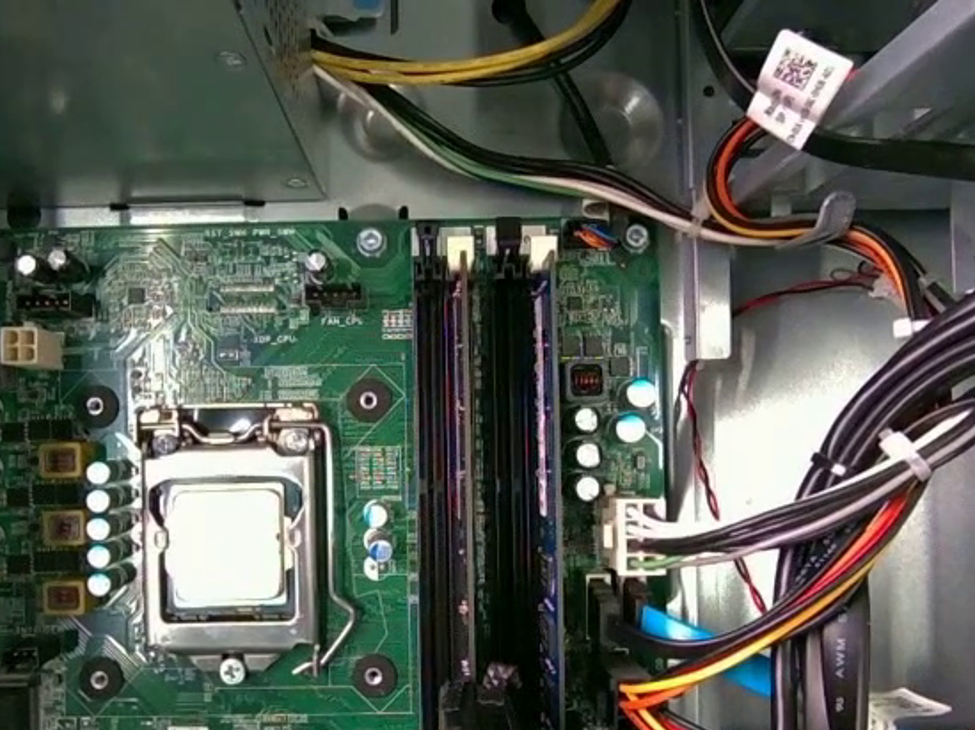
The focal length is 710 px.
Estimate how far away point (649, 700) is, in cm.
15.9
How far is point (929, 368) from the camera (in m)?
0.139
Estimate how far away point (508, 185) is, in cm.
19.5
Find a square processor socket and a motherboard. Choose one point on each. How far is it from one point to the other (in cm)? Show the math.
Square processor socket: pixel (226, 560), depth ≈ 18.7 cm
Motherboard: pixel (214, 489), depth ≈ 18.8 cm
Difference in the image plane ≈ 1.9 cm
Depth difference = 18.8 − 18.7 = 0.1 cm
Straight-line distance = √(difference in the image plane² + depth difference²) = √(1.9² + 0.1²) = 1.9 cm
